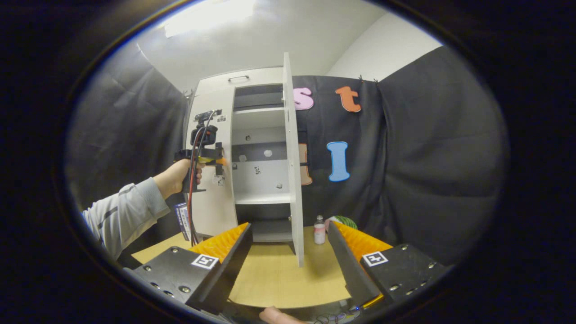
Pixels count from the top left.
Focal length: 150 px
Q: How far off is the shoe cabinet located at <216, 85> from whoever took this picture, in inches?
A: That's 23.2in.
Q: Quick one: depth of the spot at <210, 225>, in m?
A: The spot at <210, 225> sits about 0.553m away.
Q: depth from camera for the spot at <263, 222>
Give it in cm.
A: Estimated at 85.8cm.
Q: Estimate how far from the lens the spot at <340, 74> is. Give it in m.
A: The spot at <340, 74> sits about 1.546m away.
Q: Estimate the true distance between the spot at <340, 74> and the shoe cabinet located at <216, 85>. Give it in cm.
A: Around 175.7cm, point to point.
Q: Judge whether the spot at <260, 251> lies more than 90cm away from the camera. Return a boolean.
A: False
